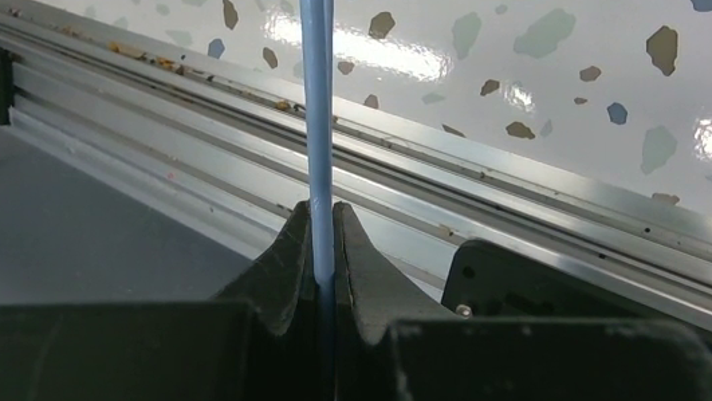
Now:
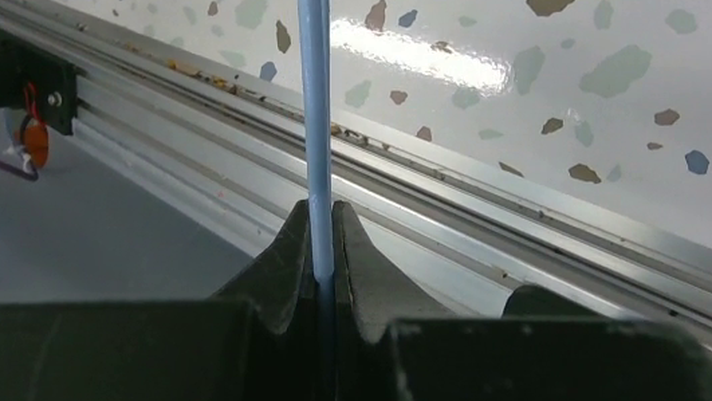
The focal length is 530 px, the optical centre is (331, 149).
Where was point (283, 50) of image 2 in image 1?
[230, 26]
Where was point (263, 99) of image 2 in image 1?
[211, 79]
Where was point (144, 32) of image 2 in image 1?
[85, 14]
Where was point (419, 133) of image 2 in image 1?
[366, 101]
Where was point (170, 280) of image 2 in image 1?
[121, 268]
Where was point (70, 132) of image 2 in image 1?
[7, 121]
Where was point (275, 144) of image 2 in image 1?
[225, 120]
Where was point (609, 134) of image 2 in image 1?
[541, 92]
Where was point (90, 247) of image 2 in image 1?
[33, 241]
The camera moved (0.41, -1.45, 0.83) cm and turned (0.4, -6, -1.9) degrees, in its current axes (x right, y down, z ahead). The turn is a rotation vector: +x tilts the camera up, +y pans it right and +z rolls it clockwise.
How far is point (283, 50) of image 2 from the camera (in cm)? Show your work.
Match in image 1: (230, 26)
Lens distortion: small
Without the rotation = (230, 26) rotated by (-0.4, 6, 1.9) degrees = (291, 29)
Parallax in y = 29 - 50 = -21 px
Pixels from centre = 29 - 149 = -120 px
Depth = (focal length * move down - pixels from centre * move ahead) / parallax = (530 * (-1.45) - (-120) * 0.83) / (-21) = (-768.5 - (-99.6)) / (-21) = -668.9 / (-21) = 31.9 cm
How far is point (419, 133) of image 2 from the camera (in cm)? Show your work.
Match in image 1: (366, 101)
Lens distortion: small
Without the rotation = (366, 101) rotated by (-0.4, 6, 1.9) degrees = (424, 106)
Parallax in y = 106 - 133 = -27 px
Pixels from centre = 106 - 149 = -43 px
Depth = (focal length * move down - pixels from centre * move ahead) / parallax = (530 * (-1.45) - (-43) * 0.83) / (-27) = (-768.5 - (-35.69)) / (-27) = -732.81 / (-27) = 27.1 cm
